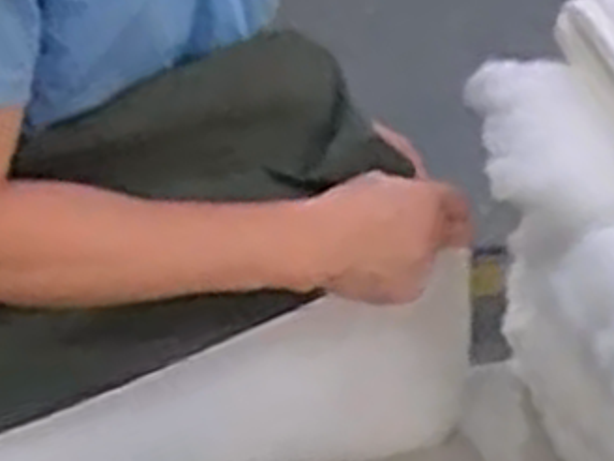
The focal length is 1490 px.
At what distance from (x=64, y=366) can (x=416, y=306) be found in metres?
0.253

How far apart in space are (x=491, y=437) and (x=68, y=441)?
327 millimetres

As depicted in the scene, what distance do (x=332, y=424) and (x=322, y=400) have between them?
0.031 metres

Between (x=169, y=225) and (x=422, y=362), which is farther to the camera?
(x=422, y=362)

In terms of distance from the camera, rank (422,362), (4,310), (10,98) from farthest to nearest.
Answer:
(422,362), (4,310), (10,98)

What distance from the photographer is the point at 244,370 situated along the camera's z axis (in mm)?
1046

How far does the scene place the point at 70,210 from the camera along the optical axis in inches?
36.42

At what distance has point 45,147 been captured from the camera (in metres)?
0.988

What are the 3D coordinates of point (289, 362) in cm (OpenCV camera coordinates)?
(-1.3, 9.3, 105.6)

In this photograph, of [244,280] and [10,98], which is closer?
[10,98]

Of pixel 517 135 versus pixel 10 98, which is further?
pixel 517 135

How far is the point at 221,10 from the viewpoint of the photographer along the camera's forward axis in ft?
3.380

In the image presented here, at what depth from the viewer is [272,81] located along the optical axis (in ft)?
3.468

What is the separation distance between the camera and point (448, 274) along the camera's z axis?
106.0cm

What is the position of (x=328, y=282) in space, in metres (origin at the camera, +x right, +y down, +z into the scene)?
(0.015, 0.035, 1.015)

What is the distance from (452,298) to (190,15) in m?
0.275

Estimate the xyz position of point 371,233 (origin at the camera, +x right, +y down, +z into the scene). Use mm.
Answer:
(44, 2, 1016)

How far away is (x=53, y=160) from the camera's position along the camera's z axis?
100.1 cm

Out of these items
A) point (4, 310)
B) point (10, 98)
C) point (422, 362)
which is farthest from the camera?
point (422, 362)

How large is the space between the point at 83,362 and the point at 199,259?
0.106m

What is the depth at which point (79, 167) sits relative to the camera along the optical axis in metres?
1.009

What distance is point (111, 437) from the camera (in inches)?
40.68

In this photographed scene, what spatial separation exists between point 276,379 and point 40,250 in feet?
0.711
